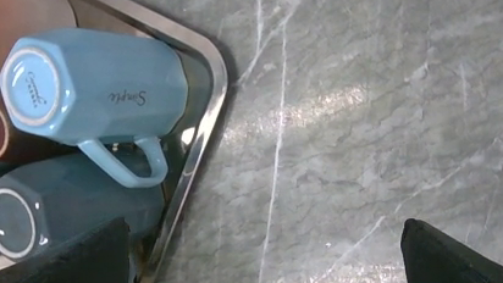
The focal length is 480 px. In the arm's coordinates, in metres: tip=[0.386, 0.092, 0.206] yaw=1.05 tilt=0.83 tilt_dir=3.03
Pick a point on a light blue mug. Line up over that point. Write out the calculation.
Light blue mug: at (87, 89)
Going straight down, the gripper lands at: (392, 163)
Error right in the picture ~ -0.163 m
Error up in the picture ~ 0.049 m
Picture right, in the arm's axes = (cos(yaw), sin(yaw)) = (cos(1.05), sin(1.05)) = (0.498, 0.867)
Picture up, in the arm's axes = (-sin(yaw), cos(yaw)) = (-0.867, 0.498)
Move = error right * picture right + error up * picture up = -0.163 * (0.498, 0.867) + 0.049 * (-0.867, 0.498) = (-0.124, -0.117) m
Goal = tip + move = (0.386, 0.092) + (-0.124, -0.117) = (0.262, -0.025) m
Length of the move = sqrt((-0.124)**2 + (-0.117)**2) = 0.170 m
Lined up already (within 0.02 m)? 0.170 >= 0.02, so no
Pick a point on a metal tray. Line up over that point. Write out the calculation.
Metal tray: at (184, 144)
Going straight down, the gripper lands at: (392, 163)
Error right in the picture ~ -0.164 m
Error up in the picture ~ 0.009 m
Picture right, in the arm's axes = (cos(yaw), sin(yaw)) = (cos(1.05), sin(1.05)) = (0.498, 0.867)
Picture up, in the arm's axes = (-sin(yaw), cos(yaw)) = (-0.867, 0.498)
Move = error right * picture right + error up * picture up = -0.164 * (0.498, 0.867) + 0.009 * (-0.867, 0.498) = (-0.089, -0.138) m
Goal = tip + move = (0.386, 0.092) + (-0.089, -0.138) = (0.297, -0.046) m
Length of the move = sqrt((-0.089)**2 + (-0.138)**2) = 0.164 m
Lined up already (within 0.02 m)? 0.164 >= 0.02, so no
